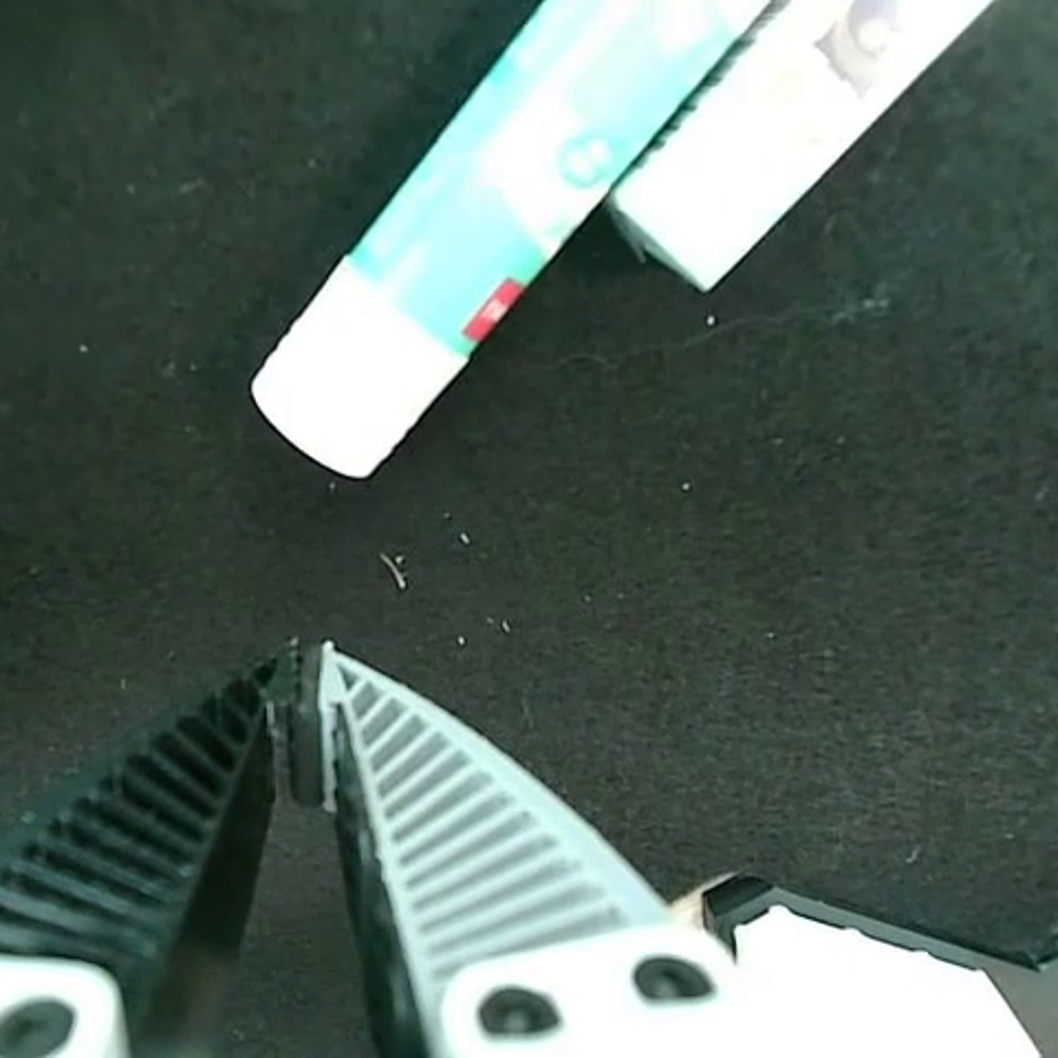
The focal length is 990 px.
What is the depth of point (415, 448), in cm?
15.5
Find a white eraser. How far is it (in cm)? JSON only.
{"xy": [796, 122], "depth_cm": 12.1}
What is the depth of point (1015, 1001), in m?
0.189
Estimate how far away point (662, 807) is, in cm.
18.1
